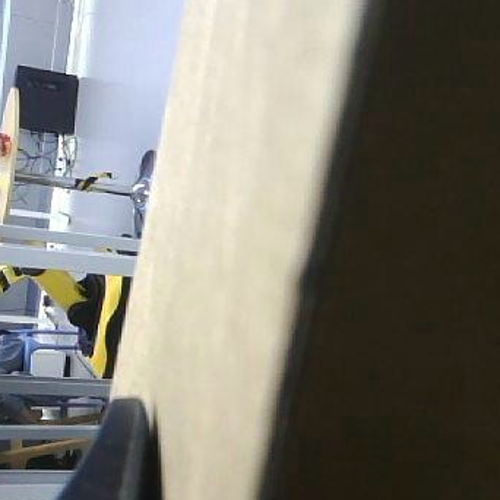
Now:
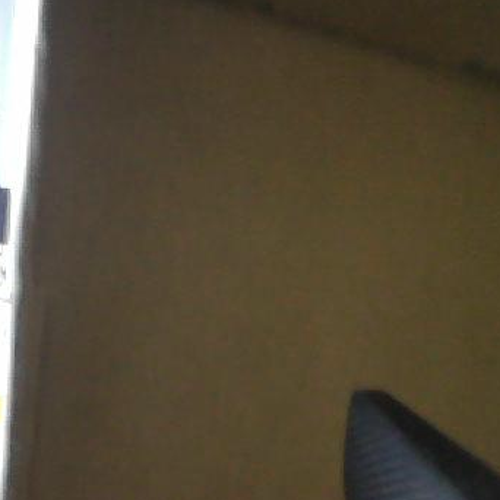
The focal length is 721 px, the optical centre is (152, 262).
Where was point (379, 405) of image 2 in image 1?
on the gripper
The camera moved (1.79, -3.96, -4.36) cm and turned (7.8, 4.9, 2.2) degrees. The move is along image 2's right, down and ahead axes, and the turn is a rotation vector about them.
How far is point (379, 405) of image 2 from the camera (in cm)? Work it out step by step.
Same point in image 1: it moves with the camera, so can't triangulate
Depth ~ 10.9 cm
